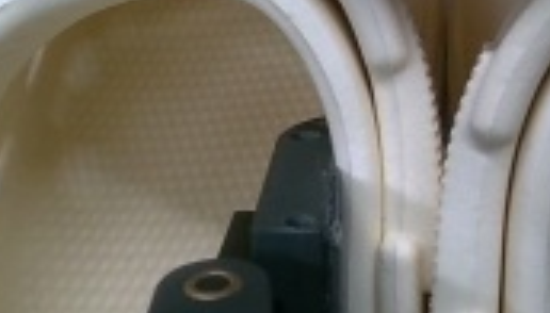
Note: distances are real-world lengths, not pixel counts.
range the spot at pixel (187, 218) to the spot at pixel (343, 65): 10.1 centimetres
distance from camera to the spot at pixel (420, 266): 8.3 centimetres
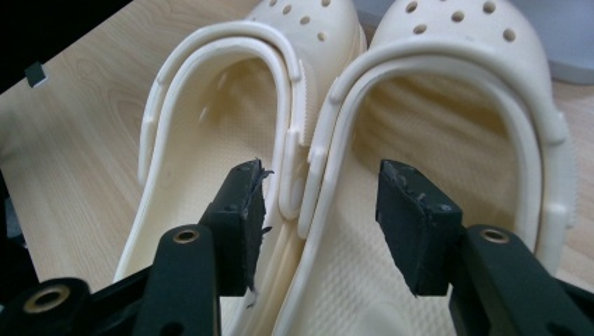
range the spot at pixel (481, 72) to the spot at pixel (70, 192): 30.2 centimetres
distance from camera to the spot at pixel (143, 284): 6.8 centimetres
